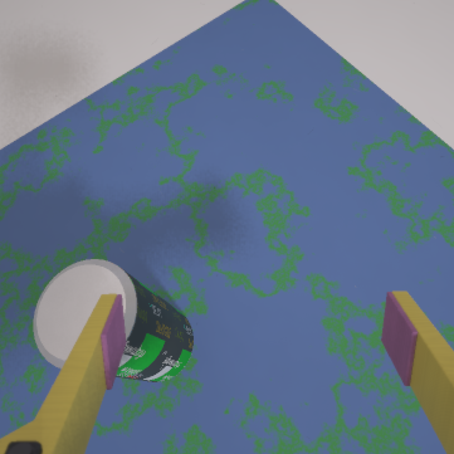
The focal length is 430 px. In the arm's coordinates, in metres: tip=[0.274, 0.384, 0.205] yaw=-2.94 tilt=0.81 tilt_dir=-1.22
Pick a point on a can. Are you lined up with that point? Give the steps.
Can: at (146, 321)
Spot straight below the gripper: (279, 361)
Gap right in the picture ≈ -0.062 m
Gap up in the picture ≈ 0.012 m
Picture right, in the arm's axes = (cos(yaw), sin(yaw)) = (cos(-2.94), sin(-2.94)) = (-0.980, -0.200)
Picture up, in the arm's axes = (-sin(yaw), cos(yaw)) = (0.200, -0.980)
Move = gap right × picture right + gap up × picture up = -0.062 × (-0.980, -0.200) + 0.012 × (0.200, -0.980) = (0.063, 0.001) m
New position = tip + move = (0.274, 0.384) + (0.063, 0.001) = (0.337, 0.385) m
Length of the move = √(0.063² + 0.001²) = 0.063 m
Lined up (within 0.02 m)? 0.063 ≥ 0.02, so no
